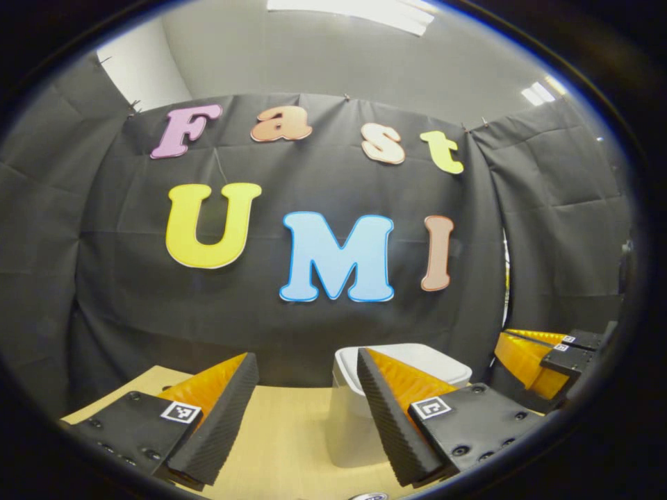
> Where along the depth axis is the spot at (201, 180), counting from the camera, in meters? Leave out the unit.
0.572
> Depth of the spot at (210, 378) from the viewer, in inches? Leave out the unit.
3.1
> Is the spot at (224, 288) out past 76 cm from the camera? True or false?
False
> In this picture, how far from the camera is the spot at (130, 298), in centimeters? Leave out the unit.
49.9
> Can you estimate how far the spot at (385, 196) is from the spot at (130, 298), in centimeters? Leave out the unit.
94.0
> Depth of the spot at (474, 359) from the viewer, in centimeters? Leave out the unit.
57.4
